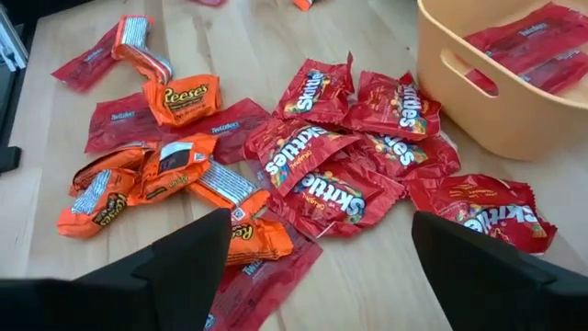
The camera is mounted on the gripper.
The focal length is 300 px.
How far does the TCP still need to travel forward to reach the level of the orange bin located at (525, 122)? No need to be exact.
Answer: 81 mm
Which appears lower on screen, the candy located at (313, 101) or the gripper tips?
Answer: the gripper tips
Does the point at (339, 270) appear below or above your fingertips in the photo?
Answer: below
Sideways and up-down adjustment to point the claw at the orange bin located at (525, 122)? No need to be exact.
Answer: 129 mm right and 18 mm up
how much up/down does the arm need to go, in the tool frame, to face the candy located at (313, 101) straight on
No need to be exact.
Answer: 18 mm up
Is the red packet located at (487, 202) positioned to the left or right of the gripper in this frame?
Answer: right
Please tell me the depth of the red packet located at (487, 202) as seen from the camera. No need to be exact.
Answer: 194 mm
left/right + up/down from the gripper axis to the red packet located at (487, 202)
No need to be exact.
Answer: 115 mm right and 34 mm down
